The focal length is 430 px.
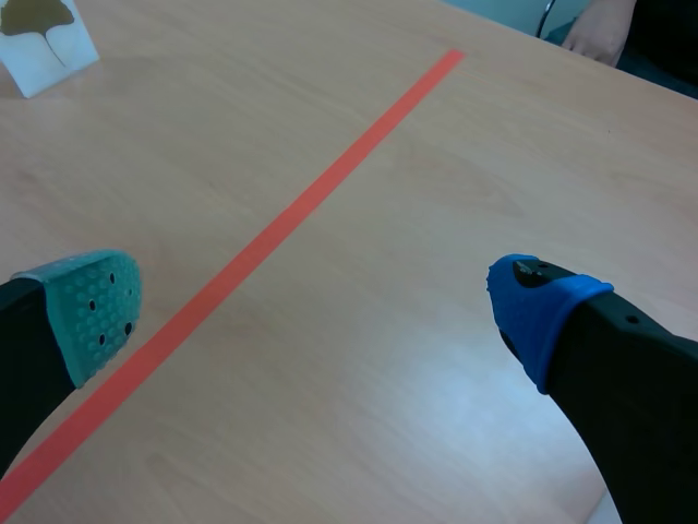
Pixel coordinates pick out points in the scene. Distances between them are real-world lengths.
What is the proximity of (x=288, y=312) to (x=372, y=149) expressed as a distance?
192mm

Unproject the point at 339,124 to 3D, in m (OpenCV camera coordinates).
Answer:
(-0.017, -0.139, 0.440)

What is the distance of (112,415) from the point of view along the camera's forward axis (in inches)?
10.93

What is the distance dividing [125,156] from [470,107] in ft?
1.170

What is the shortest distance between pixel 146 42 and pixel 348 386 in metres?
0.470

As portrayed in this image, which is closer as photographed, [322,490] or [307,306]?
[322,490]

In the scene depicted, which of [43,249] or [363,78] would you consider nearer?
[43,249]

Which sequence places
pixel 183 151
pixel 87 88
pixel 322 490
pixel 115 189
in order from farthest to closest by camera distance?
pixel 87 88
pixel 183 151
pixel 115 189
pixel 322 490

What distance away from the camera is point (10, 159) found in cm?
39.0

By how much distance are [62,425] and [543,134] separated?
490mm

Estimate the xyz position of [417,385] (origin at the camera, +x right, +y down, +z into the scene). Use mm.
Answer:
(43, 89, 300)

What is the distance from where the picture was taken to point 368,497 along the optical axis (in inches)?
10.29

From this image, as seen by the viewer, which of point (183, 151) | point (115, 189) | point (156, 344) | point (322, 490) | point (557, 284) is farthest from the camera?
point (183, 151)

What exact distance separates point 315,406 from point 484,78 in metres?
0.416

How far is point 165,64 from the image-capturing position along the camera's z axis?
0.478 meters

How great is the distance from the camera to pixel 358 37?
1.730 ft

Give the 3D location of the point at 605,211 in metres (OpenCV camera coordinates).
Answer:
(0.235, -0.046, 0.397)

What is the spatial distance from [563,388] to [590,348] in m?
0.014

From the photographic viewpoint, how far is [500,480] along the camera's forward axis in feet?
0.886

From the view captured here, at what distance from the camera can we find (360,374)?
302mm

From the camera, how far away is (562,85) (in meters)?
0.497

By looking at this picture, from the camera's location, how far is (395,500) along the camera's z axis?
0.856 feet

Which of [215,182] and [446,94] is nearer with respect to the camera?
[215,182]
